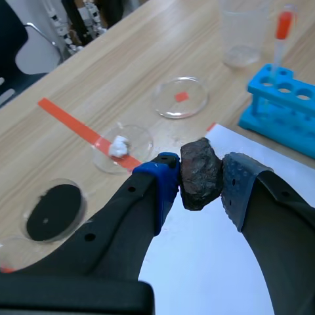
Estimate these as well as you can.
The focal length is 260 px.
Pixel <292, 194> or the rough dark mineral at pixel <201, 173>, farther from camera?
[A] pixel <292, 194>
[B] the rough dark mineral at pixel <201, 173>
[B] the rough dark mineral at pixel <201, 173>
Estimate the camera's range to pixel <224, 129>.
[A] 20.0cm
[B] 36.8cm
[B] 36.8cm
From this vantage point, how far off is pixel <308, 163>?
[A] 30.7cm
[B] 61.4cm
[A] 30.7cm
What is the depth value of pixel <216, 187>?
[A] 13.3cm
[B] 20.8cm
[A] 13.3cm
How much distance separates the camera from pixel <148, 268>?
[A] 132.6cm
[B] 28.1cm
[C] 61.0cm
[B] 28.1cm
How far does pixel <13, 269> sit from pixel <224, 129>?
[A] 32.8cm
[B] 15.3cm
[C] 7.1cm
[A] 32.8cm
